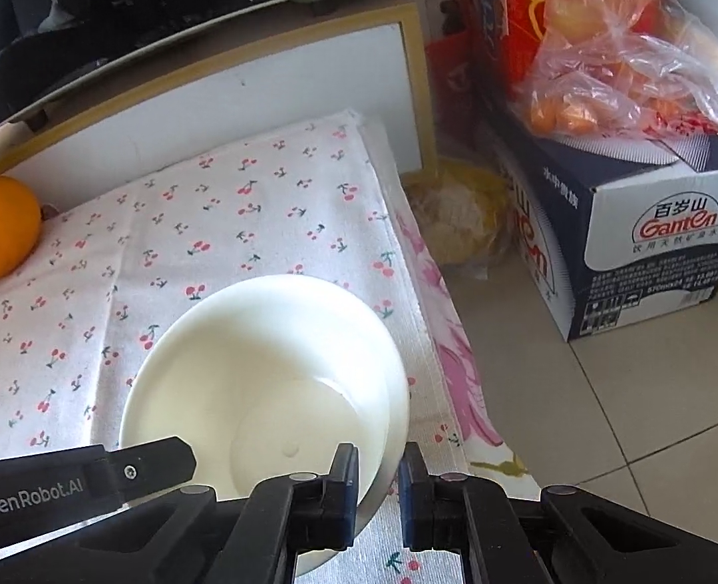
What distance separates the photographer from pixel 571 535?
0.219 feet

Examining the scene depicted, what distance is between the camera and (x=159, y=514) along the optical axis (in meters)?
0.077

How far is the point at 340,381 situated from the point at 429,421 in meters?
0.059

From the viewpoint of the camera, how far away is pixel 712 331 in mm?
532

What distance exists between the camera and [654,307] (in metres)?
0.547

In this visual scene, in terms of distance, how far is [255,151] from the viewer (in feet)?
1.326

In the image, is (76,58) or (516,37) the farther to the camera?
(516,37)

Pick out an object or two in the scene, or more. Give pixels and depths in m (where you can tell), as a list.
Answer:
- black microwave (78,9): 0.287 m
- water box (677,236)

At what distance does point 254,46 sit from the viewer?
15.06 inches

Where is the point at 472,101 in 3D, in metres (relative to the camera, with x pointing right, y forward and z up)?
(0.161, 0.669, 0.277)

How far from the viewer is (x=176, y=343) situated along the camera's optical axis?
6.75 inches

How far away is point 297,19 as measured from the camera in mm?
397

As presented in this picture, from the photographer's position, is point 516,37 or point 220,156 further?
point 516,37

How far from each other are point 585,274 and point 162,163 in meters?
0.437

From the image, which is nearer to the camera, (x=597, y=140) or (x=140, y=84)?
(x=140, y=84)

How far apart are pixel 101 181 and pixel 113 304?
0.617ft

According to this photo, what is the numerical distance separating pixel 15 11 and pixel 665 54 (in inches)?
21.88

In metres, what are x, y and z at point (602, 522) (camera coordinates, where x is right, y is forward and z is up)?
(0.042, 0.072, -0.039)
